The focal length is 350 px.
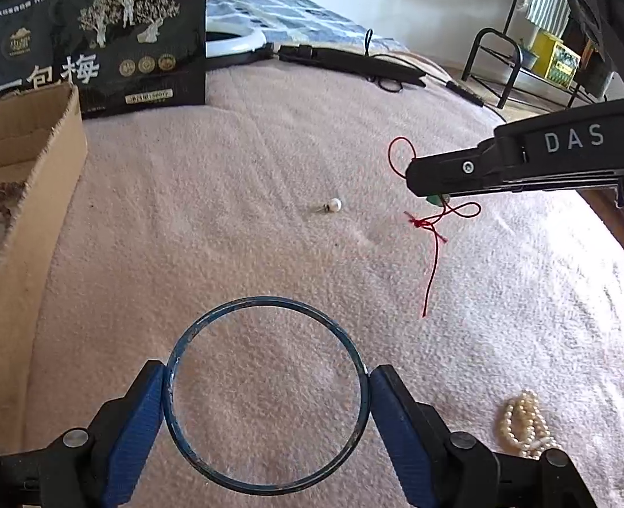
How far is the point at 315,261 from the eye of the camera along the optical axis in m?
0.209

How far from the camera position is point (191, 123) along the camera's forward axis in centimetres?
29.2

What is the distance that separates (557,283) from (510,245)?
0.183 feet

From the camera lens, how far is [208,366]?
0.155m

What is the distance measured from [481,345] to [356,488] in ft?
0.373

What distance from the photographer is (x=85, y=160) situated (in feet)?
0.776

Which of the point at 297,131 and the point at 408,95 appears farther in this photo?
the point at 408,95

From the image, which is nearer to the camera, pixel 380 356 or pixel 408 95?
pixel 380 356

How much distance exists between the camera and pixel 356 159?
29.1 centimetres

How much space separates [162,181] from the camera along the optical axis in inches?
9.19

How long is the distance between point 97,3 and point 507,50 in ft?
7.139

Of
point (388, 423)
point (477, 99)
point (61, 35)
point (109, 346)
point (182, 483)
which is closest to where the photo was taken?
point (388, 423)

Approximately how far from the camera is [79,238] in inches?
7.39

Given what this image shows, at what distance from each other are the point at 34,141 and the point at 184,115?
142 millimetres

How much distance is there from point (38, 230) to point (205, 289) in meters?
0.097

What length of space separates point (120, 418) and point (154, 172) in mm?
206

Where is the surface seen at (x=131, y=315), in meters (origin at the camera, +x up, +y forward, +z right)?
(-0.031, 0.163, -0.092)

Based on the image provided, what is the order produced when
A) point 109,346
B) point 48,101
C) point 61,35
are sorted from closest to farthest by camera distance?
point 109,346 → point 48,101 → point 61,35

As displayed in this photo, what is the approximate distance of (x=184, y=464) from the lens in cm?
12.3

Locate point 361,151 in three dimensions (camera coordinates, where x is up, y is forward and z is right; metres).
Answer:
(0.090, 0.302, 0.045)

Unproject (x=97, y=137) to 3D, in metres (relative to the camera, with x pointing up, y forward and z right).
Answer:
(0.109, 0.262, -0.188)

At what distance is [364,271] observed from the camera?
21.2 centimetres

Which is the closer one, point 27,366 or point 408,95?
point 27,366
